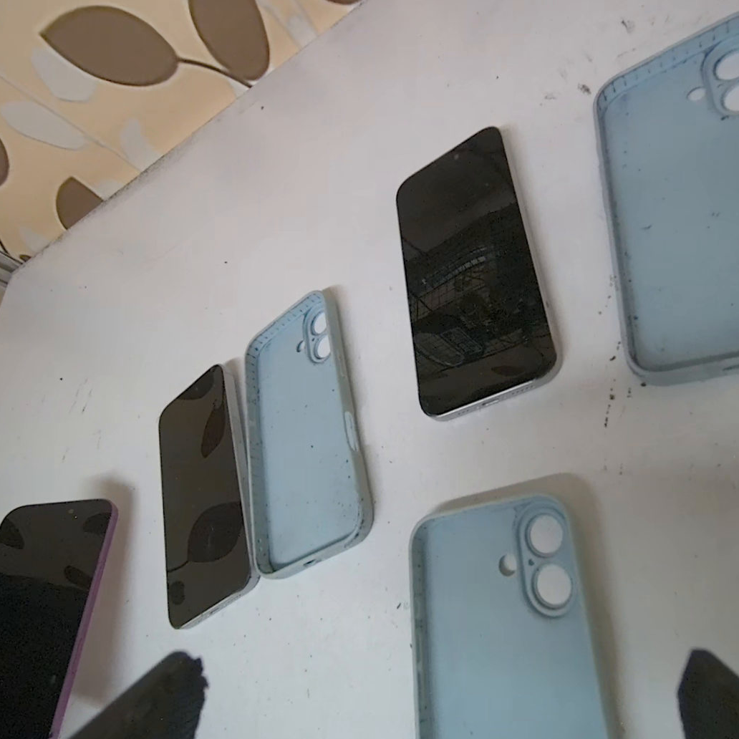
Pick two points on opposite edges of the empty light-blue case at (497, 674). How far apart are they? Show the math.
Actual span ≈ 7.3 cm
Edge pixels: (416, 678), (597, 670)
Span in pixels = √((597 - 416)² + (678 - 670)²) = 181 px
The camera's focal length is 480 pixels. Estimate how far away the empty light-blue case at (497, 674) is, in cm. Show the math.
Depth = focal length · actual span / span in pixels = 480 · 7.3 / 181 = 19.4 cm
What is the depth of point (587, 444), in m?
0.195
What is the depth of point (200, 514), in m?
0.294
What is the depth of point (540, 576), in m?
0.189
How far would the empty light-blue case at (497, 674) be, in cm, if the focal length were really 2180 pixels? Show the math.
Depth = focal length · actual span / span in pixels = 2180 · 7.3 / 181 = 87.9 cm
